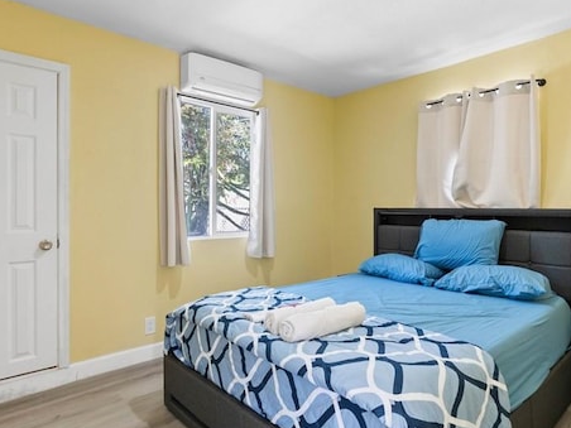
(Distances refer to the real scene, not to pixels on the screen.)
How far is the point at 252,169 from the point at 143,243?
1.25 m

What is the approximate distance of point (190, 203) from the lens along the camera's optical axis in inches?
135

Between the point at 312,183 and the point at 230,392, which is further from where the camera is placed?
the point at 312,183

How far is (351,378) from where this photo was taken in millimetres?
1281

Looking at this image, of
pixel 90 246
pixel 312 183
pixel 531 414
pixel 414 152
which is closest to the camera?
pixel 531 414

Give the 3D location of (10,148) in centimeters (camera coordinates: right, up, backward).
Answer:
(-175, 42, -248)

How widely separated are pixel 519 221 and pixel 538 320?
1.16 meters

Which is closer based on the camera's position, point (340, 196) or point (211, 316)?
point (211, 316)

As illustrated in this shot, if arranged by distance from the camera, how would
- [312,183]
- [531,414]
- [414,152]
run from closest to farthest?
[531,414] < [414,152] < [312,183]

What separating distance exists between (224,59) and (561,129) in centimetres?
277

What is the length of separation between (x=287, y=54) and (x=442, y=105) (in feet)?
4.79

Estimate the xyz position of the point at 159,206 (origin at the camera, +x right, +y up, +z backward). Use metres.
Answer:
(-1.03, 0.06, -3.15)

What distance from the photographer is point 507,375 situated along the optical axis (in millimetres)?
1582

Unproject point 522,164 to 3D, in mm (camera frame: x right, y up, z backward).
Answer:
(1856, 385, -2911)

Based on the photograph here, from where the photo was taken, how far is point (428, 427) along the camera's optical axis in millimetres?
1131

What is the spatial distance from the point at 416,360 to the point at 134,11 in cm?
273

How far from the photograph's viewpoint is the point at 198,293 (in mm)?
3417

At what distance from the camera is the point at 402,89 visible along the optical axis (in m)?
3.79

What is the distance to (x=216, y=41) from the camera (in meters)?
3.03

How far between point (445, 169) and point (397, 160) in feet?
1.90

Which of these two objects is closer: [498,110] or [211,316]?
[211,316]

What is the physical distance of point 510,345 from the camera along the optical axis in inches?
65.9

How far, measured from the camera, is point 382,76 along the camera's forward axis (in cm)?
376
